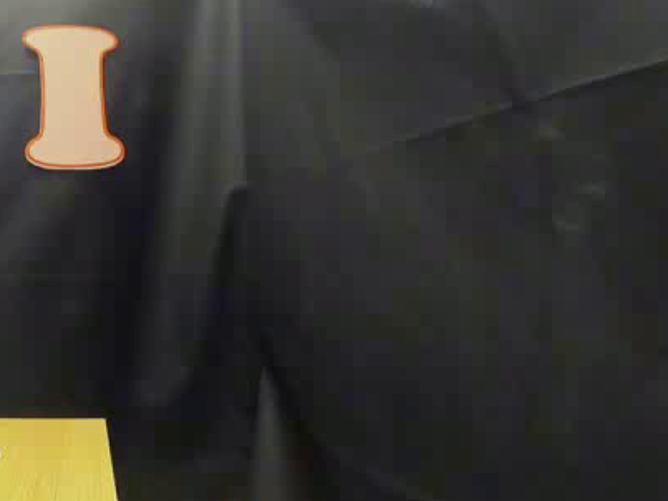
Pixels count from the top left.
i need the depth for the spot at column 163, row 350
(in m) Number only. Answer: 0.720
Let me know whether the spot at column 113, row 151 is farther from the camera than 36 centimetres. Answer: Yes.
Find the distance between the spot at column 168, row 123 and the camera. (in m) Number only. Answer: 0.766
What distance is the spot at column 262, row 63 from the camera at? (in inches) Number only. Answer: 30.4
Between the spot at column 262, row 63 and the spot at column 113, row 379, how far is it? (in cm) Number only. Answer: 57.2
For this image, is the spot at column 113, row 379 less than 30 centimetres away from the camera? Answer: No.
